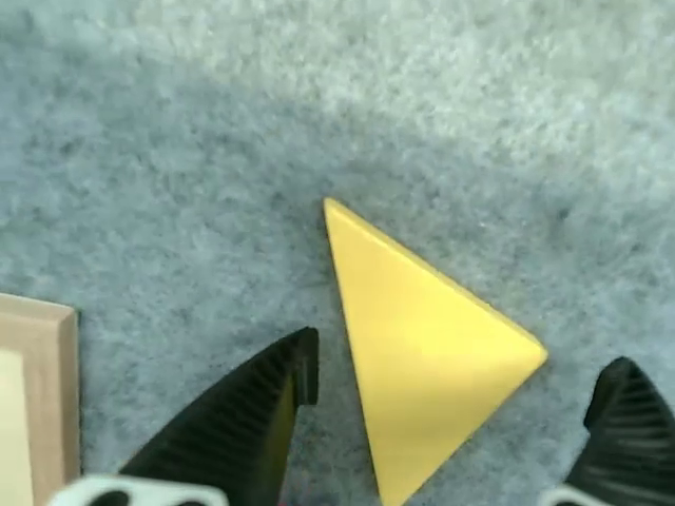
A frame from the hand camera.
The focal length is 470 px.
Is the spot at <353, 256> in excess of 4.9 cm from the lens? Return a boolean. True
distance from camera to the spot at <349, 76> (cm)? 10.4 cm
The spot at <373, 485> or the spot at <288, 216>, which one's closer? The spot at <288, 216>
